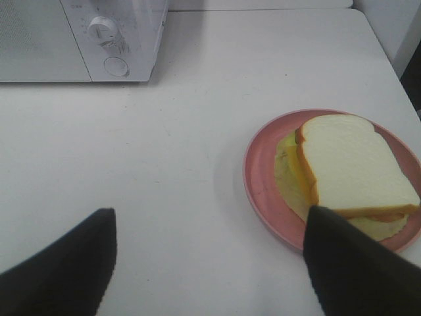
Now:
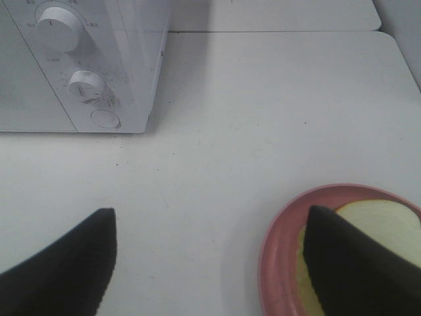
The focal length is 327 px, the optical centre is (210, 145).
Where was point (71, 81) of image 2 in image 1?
[90, 24]
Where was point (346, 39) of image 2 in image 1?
[322, 14]
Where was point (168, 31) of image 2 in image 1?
[168, 9]
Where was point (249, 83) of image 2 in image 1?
[238, 47]
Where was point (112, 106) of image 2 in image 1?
[123, 53]
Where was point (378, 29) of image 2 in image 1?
[350, 6]
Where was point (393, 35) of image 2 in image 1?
[363, 11]
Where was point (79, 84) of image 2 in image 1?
[97, 26]
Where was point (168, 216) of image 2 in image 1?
[169, 140]
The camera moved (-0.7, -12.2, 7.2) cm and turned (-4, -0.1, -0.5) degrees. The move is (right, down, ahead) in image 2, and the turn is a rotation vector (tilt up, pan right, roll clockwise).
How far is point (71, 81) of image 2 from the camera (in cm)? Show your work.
In image 1: (90, 24)
Lens distortion: small
Corrected for the turn = (90, 24) rotated by (4, 0.1, 0.5) degrees = (88, -4)
Shift in y = -4 - 81 = -85 px
Pixels from centre = -4 - 145 = -149 px
Depth = (focal length * move down - pixels from centre * move ahead) / shift = (327 * (-12.2) - (-149) * 7.2) / (-85) = (-3989.4 - (-1072.8)) / (-85) = -2916.6 / (-85) = 34.3 cm
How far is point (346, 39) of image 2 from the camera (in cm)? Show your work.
In image 1: (322, 14)
Lens distortion: small
Corrected for the turn = (322, 14) rotated by (4, 0.1, 0.5) degrees = (327, -12)
Shift in y = -12 - 39 = -51 px
Pixels from centre = -12 - 145 = -157 px
Depth = (focal length * move down - pixels from centre * move ahead) / shift = (327 * (-12.2) - (-157) * 7.2) / (-51) = (-3989.4 - (-1130.4)) / (-51) = -2859 / (-51) = 56.1 cm
